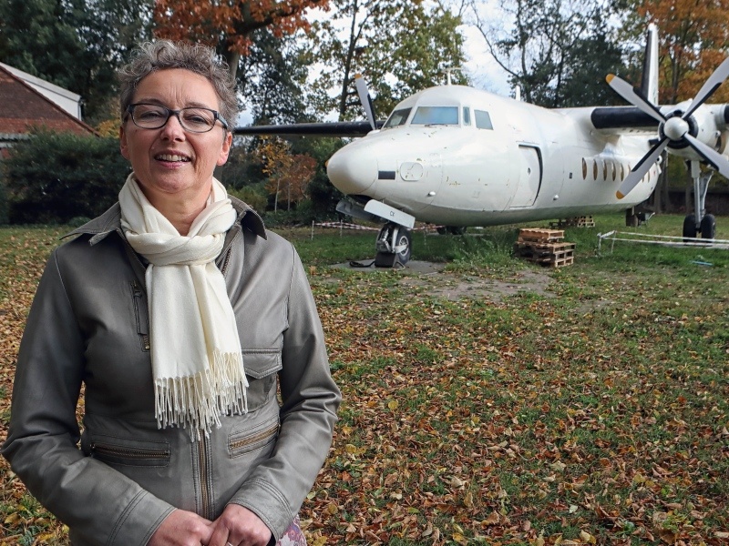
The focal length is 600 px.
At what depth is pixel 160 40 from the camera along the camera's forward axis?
1646 millimetres

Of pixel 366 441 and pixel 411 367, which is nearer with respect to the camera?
pixel 366 441

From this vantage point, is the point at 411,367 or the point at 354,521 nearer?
the point at 354,521

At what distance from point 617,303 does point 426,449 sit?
5004mm

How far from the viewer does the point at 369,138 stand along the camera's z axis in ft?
32.4

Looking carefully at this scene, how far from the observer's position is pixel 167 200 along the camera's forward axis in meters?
1.56

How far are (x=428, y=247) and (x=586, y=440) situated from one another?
9.44 m

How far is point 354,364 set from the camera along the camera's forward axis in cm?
575

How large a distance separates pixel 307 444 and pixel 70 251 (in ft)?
2.55

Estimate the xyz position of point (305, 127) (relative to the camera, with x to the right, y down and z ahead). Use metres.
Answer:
(-1.69, -4.17, 17.25)

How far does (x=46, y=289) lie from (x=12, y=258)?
11364mm

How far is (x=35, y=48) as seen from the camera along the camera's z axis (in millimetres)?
27047

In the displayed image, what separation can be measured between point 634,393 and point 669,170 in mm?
30644

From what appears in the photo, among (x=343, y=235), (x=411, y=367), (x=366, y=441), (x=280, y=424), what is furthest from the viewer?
(x=343, y=235)

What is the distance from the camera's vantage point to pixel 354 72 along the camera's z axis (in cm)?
2828

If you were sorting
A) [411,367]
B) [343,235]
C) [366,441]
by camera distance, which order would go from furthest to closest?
[343,235]
[411,367]
[366,441]

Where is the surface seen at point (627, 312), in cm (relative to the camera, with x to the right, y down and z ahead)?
(328, 50, 750)

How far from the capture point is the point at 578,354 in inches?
238

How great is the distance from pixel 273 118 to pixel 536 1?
655 inches

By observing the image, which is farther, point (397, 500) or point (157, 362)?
point (397, 500)

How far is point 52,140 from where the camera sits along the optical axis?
746 inches

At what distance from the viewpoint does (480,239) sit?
558 inches

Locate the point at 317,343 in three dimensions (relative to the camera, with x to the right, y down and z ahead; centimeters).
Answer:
(-13, 20, 171)
